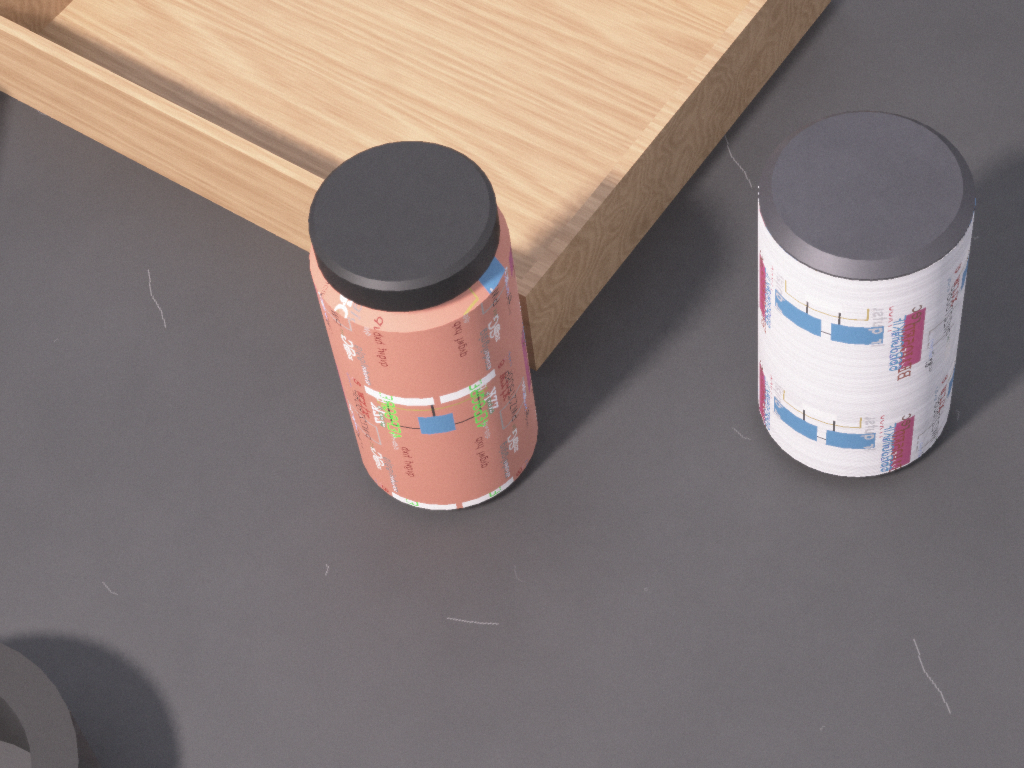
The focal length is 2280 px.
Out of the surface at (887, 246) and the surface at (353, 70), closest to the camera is the surface at (887, 246).
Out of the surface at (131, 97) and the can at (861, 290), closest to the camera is the can at (861, 290).
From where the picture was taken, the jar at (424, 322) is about 69.2 centimeters away.
